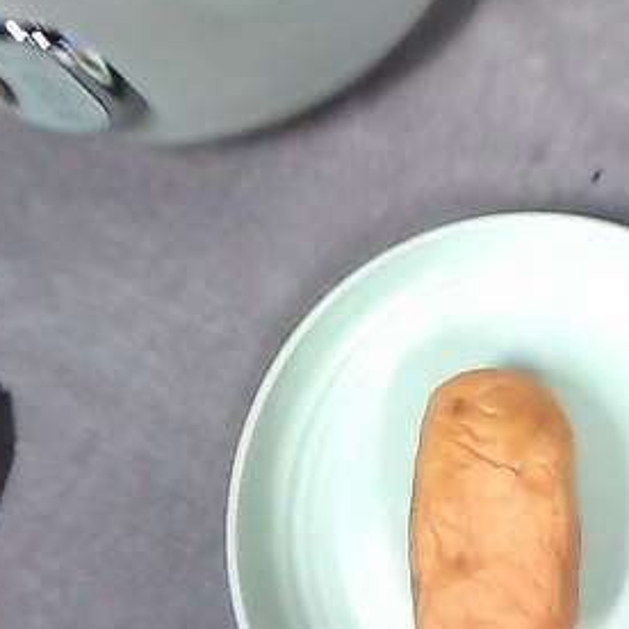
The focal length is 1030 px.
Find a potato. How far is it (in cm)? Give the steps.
Pixel: (493, 509)
Endpoints: (411, 525), (577, 525)
Apparent size = 577 - 411 = 166 px
Real size ≈ 5.0 cm
Distance from the camera = focal length × real size / apparent size = 1030 × 5.0 / 166 = 31.0 cm
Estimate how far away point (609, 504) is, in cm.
34.2
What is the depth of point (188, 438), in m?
0.394
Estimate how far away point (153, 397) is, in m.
0.404
